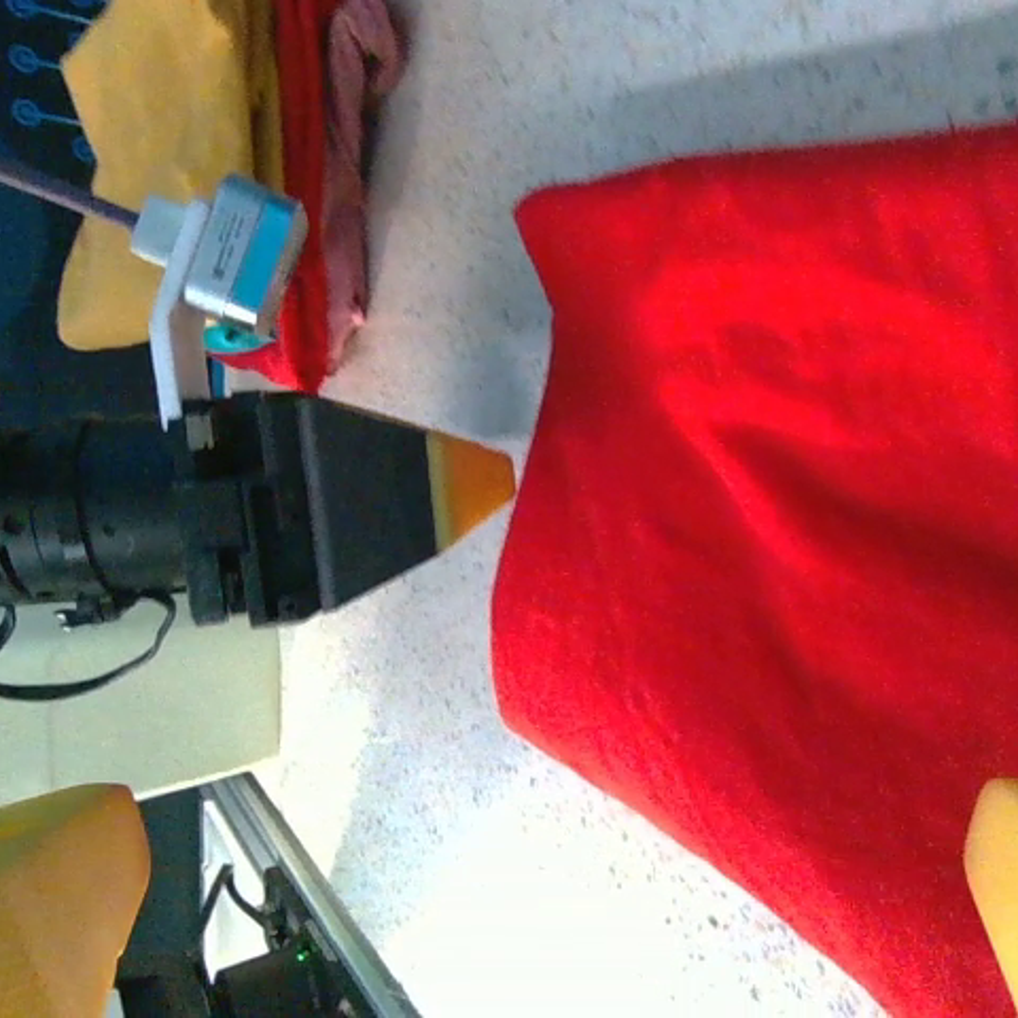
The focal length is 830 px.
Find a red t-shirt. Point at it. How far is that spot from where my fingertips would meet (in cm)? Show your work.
Where the fingertips would meet: pixel (554, 825), depth: about 9.3 cm
Red t-shirt: pixel (879, 467), depth: about 19.7 cm
Forward = object depth - fingertip depth = 19.7 - 9.3 = 10.4 cm
Right of the fingertips: about 7.9 cm
Down from the fingertips: about -4.6 cm
Total distance = sqrt(forward^2 + right^2 + down^2) = sqrt(10.4^2 + 7.9^2 + (-4.6)^2) = 13.8 cm
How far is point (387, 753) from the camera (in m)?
0.47
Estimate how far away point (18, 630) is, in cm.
51.8
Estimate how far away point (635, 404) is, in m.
0.26
